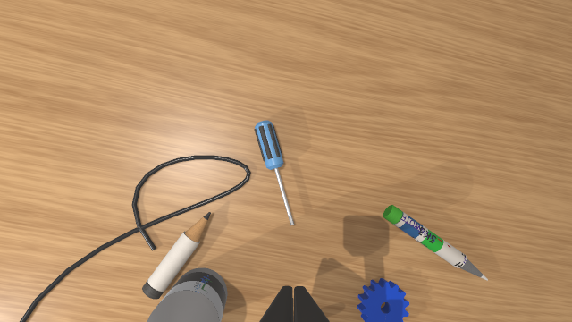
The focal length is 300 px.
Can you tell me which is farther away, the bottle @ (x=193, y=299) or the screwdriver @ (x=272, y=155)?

Farther: the screwdriver

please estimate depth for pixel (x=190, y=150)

Depth: 303 millimetres.

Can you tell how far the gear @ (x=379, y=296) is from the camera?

296 millimetres from the camera.

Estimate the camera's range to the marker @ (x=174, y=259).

Somewhere near 275 millimetres.

